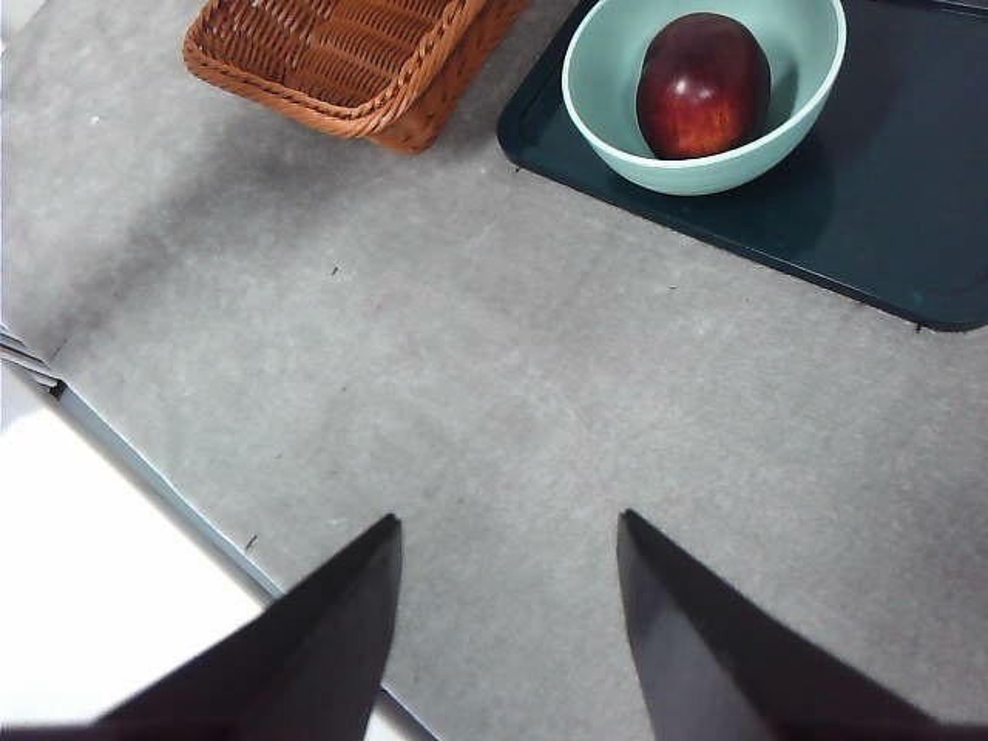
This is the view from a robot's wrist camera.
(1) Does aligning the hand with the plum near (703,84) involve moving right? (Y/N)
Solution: Y
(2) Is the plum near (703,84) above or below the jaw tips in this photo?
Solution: above
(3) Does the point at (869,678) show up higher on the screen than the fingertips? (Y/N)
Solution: N
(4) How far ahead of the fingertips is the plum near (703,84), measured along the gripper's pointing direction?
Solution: 21.6 cm
